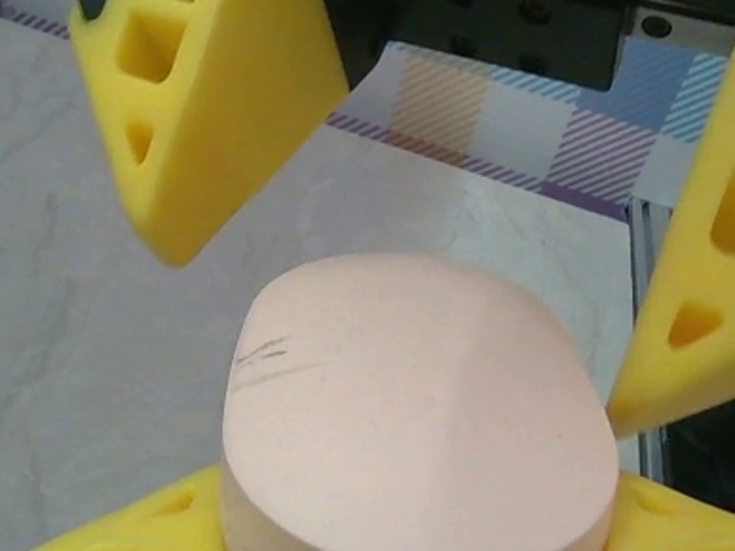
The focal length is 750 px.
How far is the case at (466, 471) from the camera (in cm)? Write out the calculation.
Real size: about 3.5 cm
Edges: (223, 471), (618, 471)
Size in pixels = 618 - 223 = 395 px
Depth = focal length * real size / size in pixels = 750 * 3.5 / 395 = 6.6 cm
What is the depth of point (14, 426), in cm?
39.8
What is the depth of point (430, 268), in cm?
9.6
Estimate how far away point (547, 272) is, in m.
0.63
